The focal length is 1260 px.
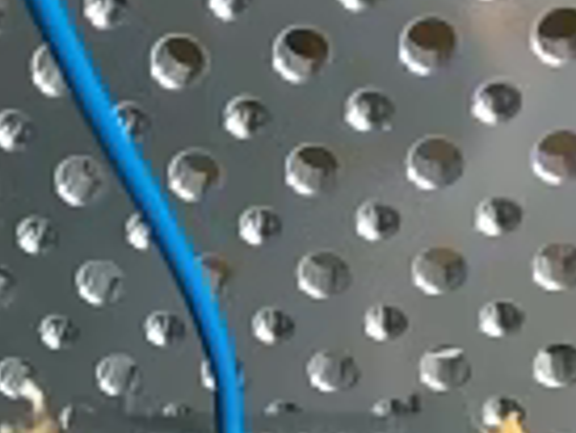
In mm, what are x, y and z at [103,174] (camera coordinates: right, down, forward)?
(-32, -7, 216)

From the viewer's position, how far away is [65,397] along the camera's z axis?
23.9 centimetres

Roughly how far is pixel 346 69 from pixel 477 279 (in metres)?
0.044

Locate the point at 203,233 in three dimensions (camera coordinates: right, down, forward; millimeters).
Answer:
(-15, 3, 220)

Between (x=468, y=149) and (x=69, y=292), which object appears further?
(x=69, y=292)

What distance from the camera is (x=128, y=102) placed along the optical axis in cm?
21.0

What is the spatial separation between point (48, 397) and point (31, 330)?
0.015 metres

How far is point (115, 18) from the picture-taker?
205 millimetres

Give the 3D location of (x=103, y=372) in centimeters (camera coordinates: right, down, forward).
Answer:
(-3.5, 2.9, 23.7)

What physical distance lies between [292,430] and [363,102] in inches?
3.71

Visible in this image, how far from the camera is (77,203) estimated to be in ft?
0.720

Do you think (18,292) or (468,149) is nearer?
(468,149)

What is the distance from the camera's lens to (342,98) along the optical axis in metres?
0.206

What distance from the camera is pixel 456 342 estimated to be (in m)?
0.224

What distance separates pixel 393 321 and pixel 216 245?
35 millimetres

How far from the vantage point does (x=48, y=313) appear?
23.1 cm

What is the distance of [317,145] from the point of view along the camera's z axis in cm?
21.0

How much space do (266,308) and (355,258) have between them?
0.064ft

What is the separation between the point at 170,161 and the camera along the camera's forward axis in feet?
0.701
